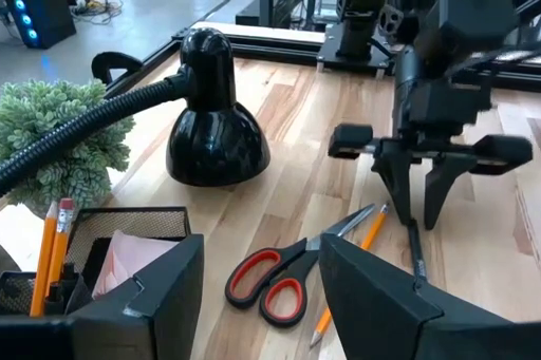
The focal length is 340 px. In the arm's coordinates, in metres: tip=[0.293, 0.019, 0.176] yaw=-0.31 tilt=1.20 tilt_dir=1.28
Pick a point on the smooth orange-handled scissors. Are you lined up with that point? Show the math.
Smooth orange-handled scissors: pixel (283, 277)
Where the gripper would land if lowered vertically: below the image
Gap right in the image ≈ 0.025 m
Gap up in the image ≈ 0.121 m
Image right, in the arm's axes = (cos(yaw), sin(yaw)) = (cos(-0.31), sin(-0.31)) = (0.952, -0.305)
Image up, in the arm's axes = (-sin(yaw), cos(yaw)) = (0.305, 0.952)
Move = gap right × image right + gap up × image up = 0.025 × (0.952, -0.305) + 0.121 × (0.305, 0.952) = (0.061, 0.108) m
New position = tip + move = (0.293, 0.019) + (0.061, 0.108) = (0.354, 0.127) m
Distance to move = √(0.061² + 0.108²) = 0.124 m
Lined up (within 0.02 m)? 0.124 ≥ 0.02, so no
